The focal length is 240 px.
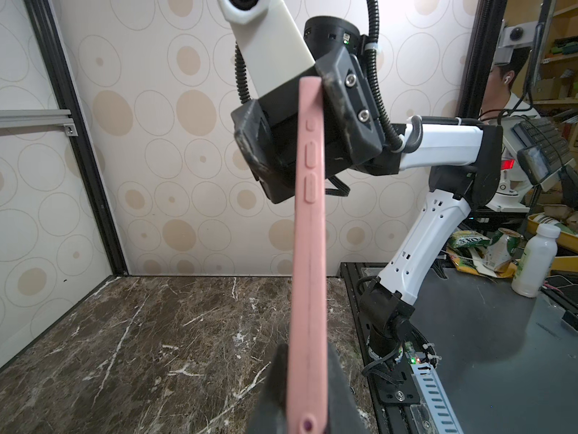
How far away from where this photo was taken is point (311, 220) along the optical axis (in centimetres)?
7.7

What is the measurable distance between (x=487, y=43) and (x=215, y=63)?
0.64 meters

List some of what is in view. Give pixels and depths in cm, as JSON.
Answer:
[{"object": "pink phone case", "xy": [308, 263], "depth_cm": 7.2}]

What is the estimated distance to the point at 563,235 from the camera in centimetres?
99.7

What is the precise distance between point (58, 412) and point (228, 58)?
73.4cm

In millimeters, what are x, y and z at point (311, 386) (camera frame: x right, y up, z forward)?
(6, -40, 61)

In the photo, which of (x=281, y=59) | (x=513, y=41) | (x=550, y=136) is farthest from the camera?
(x=550, y=136)

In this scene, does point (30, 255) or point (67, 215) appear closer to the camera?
point (30, 255)

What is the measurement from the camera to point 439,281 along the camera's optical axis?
676 mm

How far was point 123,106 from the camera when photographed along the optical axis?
0.67 meters

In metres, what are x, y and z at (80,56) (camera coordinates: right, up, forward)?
(-0.516, 0.372, 0.637)

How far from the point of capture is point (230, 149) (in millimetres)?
685

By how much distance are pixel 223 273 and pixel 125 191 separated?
371 mm

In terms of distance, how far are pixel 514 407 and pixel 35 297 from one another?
100.4 cm

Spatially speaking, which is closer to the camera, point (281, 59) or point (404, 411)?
point (281, 59)

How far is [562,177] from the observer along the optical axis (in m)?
0.58

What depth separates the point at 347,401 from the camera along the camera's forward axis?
64 millimetres

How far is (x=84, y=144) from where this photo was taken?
27.28 inches
